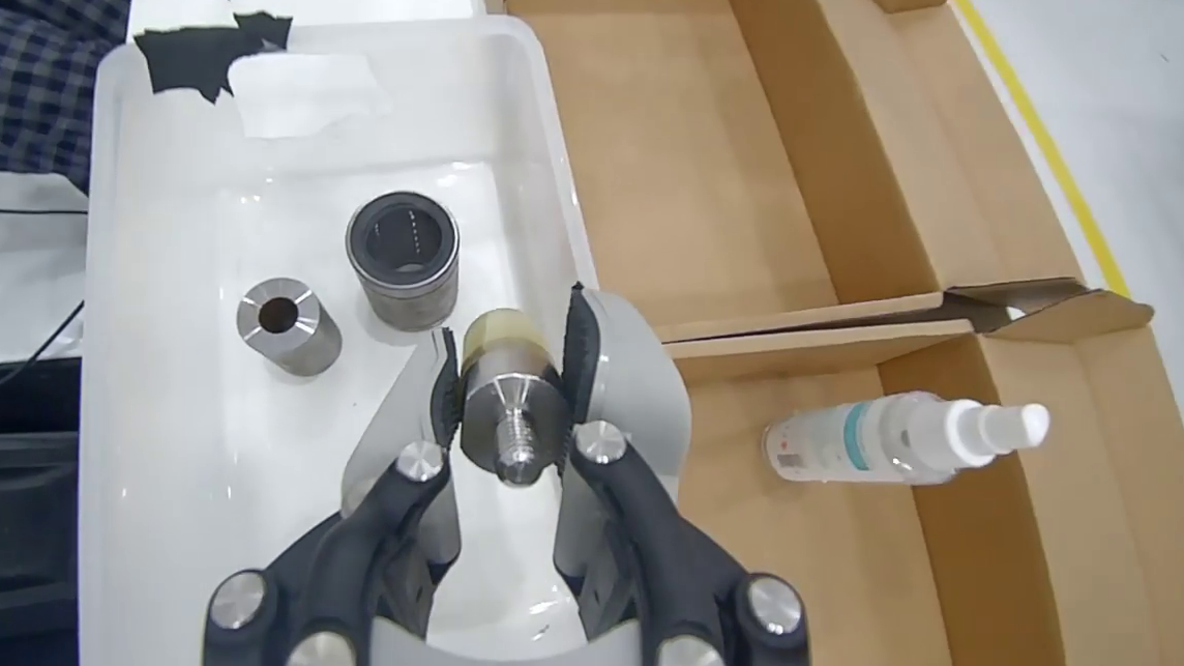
Is the breadth of the spray bottle smaller than 3 inches? Write 1 for yes and 0 for no.
1
